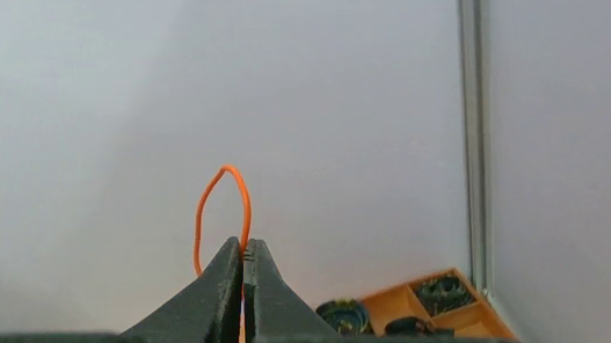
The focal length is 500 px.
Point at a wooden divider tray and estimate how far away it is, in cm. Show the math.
Pixel: (392, 304)
Opposite edges: (361, 300), (488, 304)
Size in pixels = sqrt((488 - 361)**2 + (304 - 300)**2) = 127 px
Actual size ~ 19.7 cm
Distance from the camera = focal length * actual size / size in pixels = 500 * 19.7 / 127 = 77.6 cm
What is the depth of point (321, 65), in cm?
68.5
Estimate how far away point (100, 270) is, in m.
0.819
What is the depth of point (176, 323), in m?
0.083
